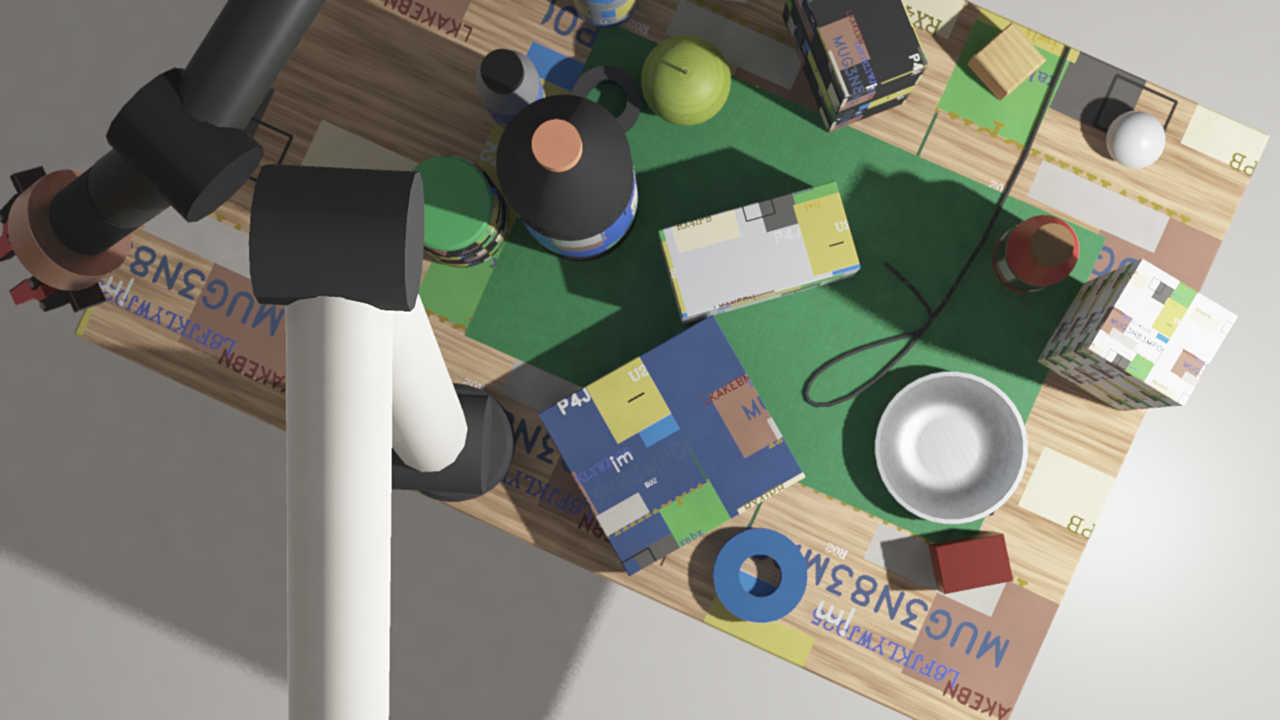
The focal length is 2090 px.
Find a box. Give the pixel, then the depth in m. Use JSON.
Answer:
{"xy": [671, 445], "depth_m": 1.525}

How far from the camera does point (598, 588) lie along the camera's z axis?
2.19m

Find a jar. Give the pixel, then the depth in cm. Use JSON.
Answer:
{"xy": [461, 212], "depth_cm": 146.7}

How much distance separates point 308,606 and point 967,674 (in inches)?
26.69

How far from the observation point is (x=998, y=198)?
5.184 ft

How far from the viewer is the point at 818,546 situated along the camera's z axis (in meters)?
1.57

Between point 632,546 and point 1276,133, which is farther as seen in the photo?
point 1276,133

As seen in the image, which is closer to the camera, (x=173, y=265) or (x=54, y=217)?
(x=54, y=217)

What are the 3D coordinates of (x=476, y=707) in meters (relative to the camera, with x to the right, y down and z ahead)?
(-0.172, 0.365, 2.192)

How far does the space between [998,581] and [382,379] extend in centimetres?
65.9

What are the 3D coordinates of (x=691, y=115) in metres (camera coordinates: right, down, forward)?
(0.038, -0.181, 1.541)

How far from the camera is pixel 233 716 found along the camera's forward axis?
2196 millimetres

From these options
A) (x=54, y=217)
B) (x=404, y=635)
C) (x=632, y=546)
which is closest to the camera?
(x=54, y=217)

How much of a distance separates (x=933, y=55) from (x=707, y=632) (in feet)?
2.66

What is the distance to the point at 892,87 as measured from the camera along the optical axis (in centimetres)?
146.8

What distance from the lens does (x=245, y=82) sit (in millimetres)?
1159

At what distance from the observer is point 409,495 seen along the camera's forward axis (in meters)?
2.20

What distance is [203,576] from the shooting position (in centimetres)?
220.3

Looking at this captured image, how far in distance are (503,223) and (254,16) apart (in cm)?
41.3
